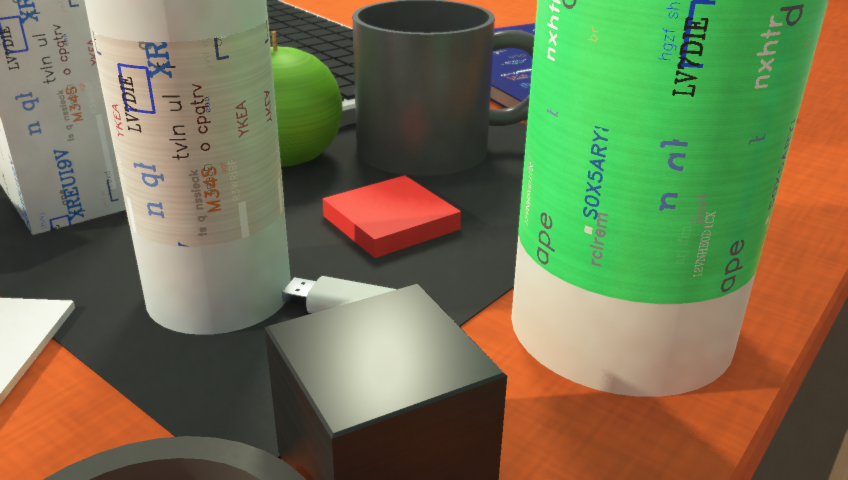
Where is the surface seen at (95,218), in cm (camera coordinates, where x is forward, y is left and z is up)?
(38.4, 16.3, 1.1)

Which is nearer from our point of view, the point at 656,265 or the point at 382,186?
the point at 656,265

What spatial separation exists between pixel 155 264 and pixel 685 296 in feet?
0.626

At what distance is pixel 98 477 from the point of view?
0.211 m

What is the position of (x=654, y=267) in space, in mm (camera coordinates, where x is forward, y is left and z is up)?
(250, -74, -9)

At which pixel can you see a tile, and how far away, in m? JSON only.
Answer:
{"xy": [391, 215], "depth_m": 0.370}

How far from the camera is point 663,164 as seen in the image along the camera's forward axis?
0.763 feet

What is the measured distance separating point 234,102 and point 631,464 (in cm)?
17.8

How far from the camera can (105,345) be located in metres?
0.297

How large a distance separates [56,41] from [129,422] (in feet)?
0.586

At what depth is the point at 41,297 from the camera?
0.324 meters

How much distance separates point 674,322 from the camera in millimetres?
260

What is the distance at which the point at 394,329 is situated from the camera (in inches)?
8.79

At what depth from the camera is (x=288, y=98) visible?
1.315 ft

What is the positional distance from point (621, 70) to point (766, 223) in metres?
0.081

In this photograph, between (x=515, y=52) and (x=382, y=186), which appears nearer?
(x=382, y=186)

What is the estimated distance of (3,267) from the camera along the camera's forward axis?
0.344m

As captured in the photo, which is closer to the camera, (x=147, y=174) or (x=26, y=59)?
(x=147, y=174)
